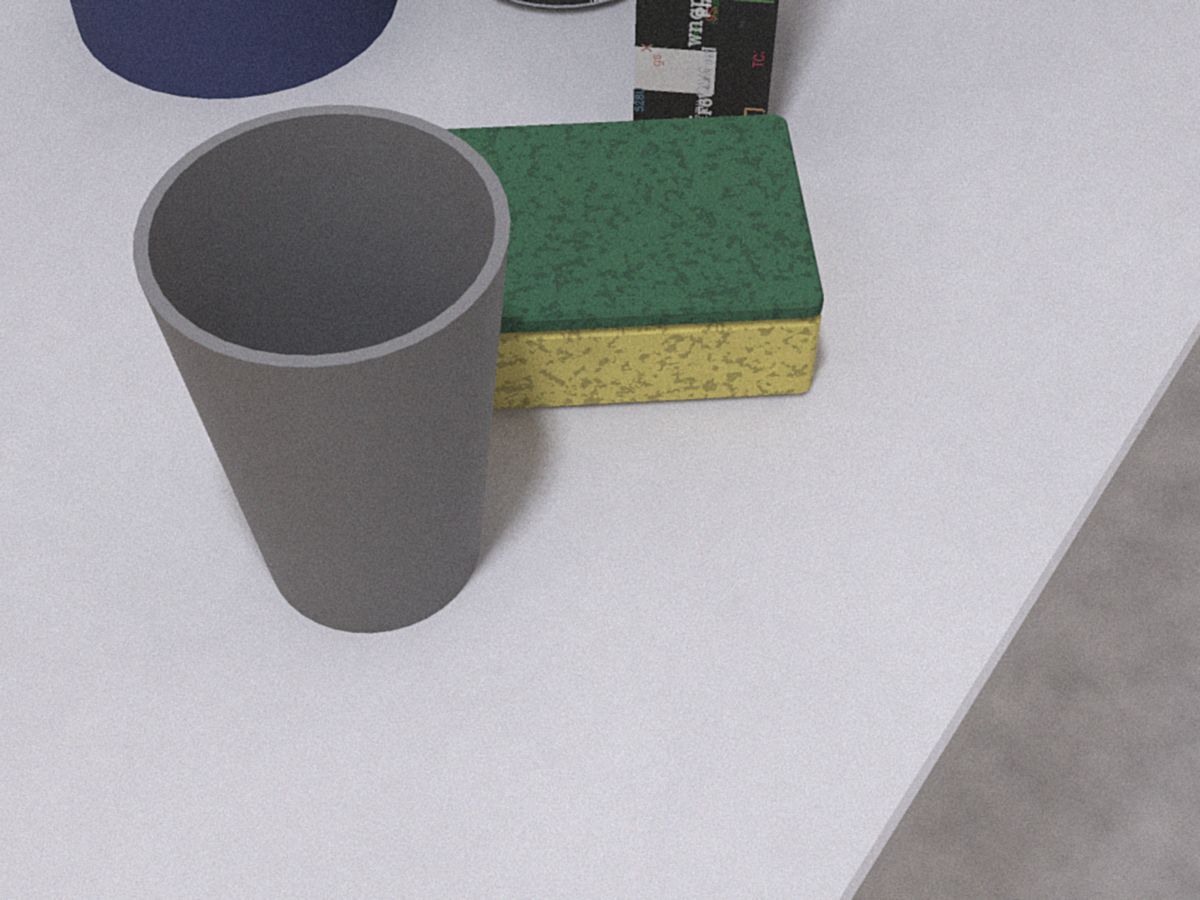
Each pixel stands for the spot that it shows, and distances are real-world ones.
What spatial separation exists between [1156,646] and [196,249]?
1.280m

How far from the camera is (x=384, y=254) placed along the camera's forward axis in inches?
15.82

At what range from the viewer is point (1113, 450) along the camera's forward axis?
45.9 centimetres

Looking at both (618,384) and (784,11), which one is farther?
(784,11)

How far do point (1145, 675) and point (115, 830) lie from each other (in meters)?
1.241

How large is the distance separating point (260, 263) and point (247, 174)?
0.024 meters

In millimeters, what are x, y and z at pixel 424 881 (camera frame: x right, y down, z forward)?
(-39, 95, 382)

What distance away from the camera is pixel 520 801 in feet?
1.293

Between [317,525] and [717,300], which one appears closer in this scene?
[317,525]

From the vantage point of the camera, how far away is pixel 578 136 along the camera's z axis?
18.97 inches

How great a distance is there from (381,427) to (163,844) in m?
0.112

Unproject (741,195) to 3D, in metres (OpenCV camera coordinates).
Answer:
(0.038, -0.068, 0.467)

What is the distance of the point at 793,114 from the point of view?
544mm

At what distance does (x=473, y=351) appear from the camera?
1.161 feet

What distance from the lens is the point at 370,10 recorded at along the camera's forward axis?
55.6 centimetres

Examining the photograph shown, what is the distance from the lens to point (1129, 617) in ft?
4.991

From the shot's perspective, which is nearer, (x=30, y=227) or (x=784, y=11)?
(x=30, y=227)
